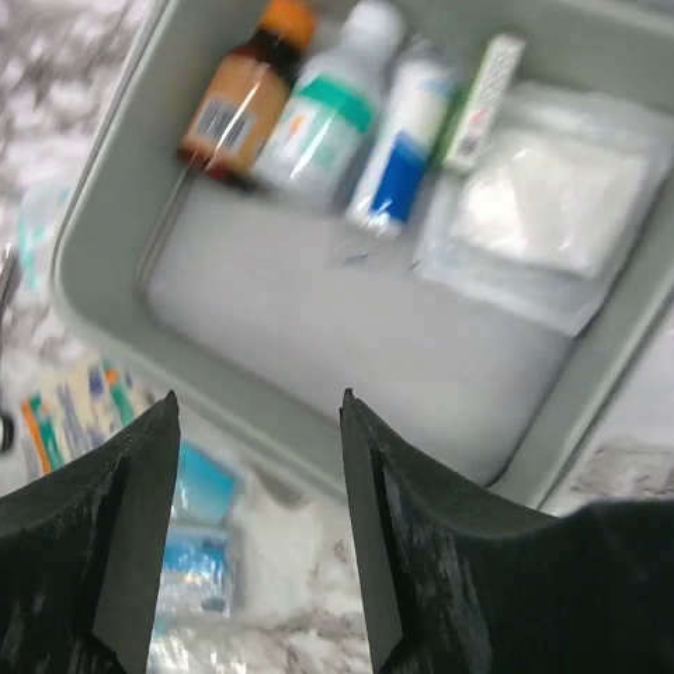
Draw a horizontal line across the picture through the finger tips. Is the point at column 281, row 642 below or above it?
Below.

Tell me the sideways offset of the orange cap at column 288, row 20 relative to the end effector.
Right: 0.4in.

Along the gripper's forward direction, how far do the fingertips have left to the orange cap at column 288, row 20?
About 8.8in.

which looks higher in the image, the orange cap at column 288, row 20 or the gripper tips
The orange cap at column 288, row 20.

